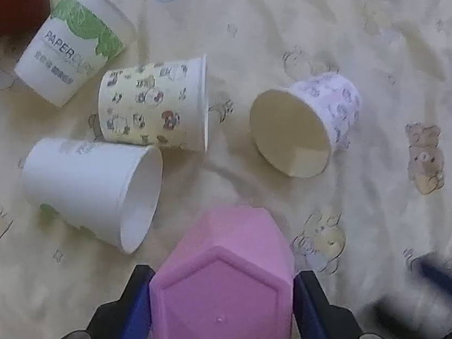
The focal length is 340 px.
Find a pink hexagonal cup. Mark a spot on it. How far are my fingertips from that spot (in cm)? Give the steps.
Where the fingertips would meet: pixel (223, 280), depth: about 13.1 cm
Pink hexagonal cup: pixel (220, 296), depth: about 10.0 cm
Ahead = object depth - fingertip depth = 10.0 - 13.1 = -3.1 cm
Right of the fingertips: about -0.1 cm
Down from the fingertips: about -0.3 cm
Straight-line distance = sqrt(ahead^2 + right^2 + down^2) = sqrt((-3.1)^2 + (-0.1)^2 + (-0.3)^2) = 3.1 cm
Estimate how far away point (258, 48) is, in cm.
27.2
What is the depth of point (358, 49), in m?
0.287
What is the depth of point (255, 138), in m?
0.255
